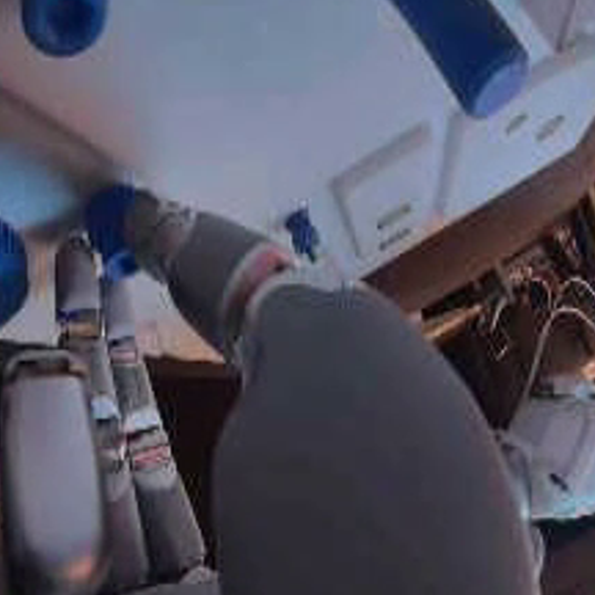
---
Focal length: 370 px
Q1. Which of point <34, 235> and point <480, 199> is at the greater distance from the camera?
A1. Point <480, 199> is deeper.

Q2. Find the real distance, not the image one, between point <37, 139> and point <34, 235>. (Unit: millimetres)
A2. It comes to 41 millimetres.

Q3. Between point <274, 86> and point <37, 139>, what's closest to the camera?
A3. Point <37, 139> is nearer the lens.

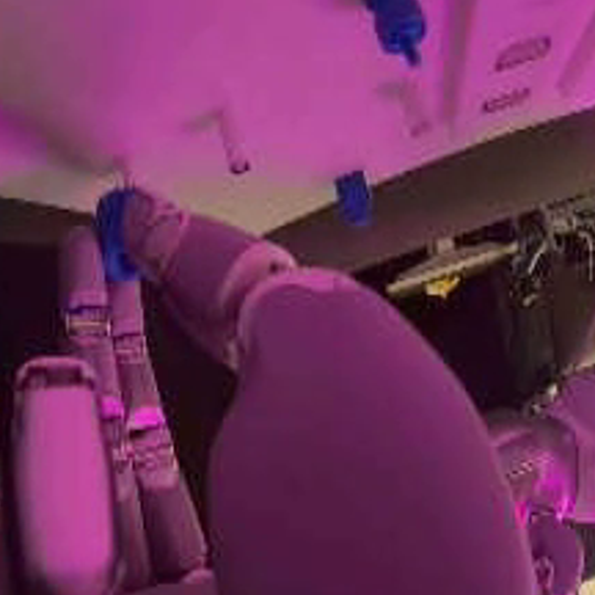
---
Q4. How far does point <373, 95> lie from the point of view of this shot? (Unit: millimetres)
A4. Point <373, 95> sits about 152 millimetres away.

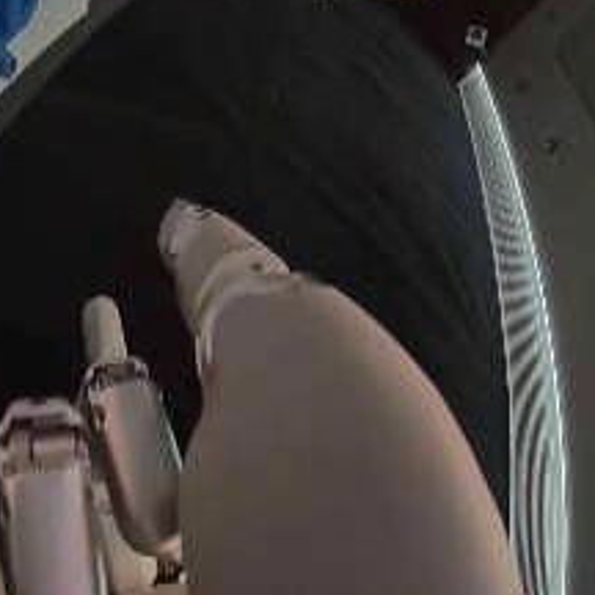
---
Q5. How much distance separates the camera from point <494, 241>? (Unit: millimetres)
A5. Depth: 1827 millimetres.

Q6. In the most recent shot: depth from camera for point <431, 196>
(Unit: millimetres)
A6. I'd estimate 1543 millimetres.

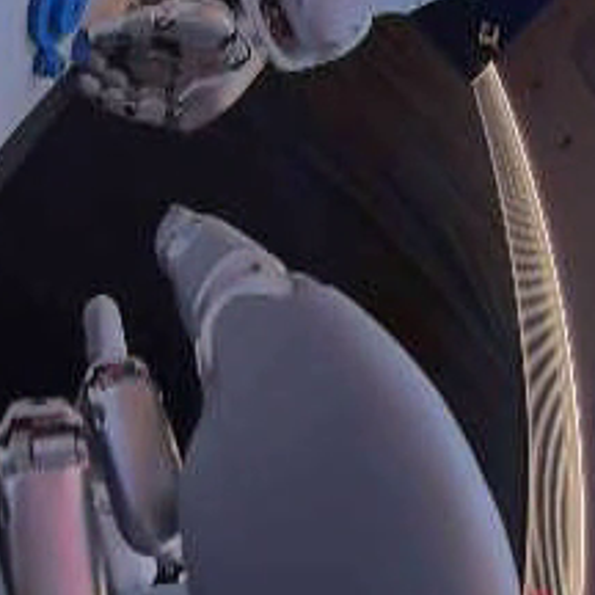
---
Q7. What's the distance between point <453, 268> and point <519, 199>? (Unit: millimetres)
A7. Roughly 859 millimetres in a straight line.

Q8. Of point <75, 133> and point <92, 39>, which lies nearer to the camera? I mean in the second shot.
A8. Pretty sure it's point <92, 39>.

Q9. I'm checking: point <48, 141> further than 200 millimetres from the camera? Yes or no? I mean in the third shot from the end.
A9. No

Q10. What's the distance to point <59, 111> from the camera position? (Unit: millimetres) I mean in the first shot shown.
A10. Its depth is about 80 millimetres.

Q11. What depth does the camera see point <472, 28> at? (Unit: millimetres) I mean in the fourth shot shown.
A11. Point <472, 28> sits about 2383 millimetres away.

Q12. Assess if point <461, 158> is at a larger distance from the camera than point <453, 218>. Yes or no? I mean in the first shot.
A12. No

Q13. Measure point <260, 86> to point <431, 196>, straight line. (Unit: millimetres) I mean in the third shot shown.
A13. It comes to 829 millimetres.

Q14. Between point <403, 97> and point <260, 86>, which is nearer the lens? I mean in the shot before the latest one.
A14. Going with point <260, 86>.

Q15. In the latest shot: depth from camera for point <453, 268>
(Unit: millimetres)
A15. Estimated at 1365 millimetres.

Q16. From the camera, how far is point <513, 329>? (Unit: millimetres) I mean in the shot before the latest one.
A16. Roughly 1558 millimetres from the viewpoint.

